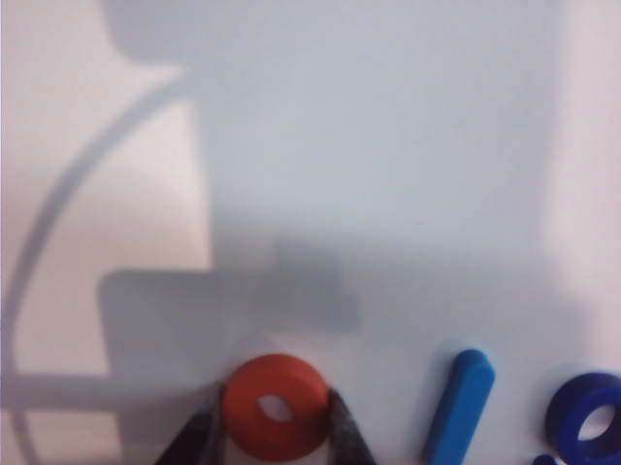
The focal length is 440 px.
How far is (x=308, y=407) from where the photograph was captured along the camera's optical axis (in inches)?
3.78

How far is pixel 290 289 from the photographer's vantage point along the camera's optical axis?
0.09 m

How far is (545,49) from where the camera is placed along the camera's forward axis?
0.08 metres

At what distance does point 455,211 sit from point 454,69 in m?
0.03

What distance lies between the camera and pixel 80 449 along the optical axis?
108 millimetres

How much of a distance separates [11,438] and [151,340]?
48 mm

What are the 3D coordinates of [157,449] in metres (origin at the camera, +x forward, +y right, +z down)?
(0.108, -0.038, 0.053)

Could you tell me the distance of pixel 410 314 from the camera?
9.5 cm

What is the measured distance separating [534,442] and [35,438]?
120 mm

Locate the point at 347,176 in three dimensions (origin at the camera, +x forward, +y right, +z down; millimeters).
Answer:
(86, 6, -11)

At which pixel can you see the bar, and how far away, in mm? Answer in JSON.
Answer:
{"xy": [459, 403], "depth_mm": 97}

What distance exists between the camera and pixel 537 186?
0.282 ft

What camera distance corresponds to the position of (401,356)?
0.10 metres

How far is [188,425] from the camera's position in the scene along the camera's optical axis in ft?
0.27
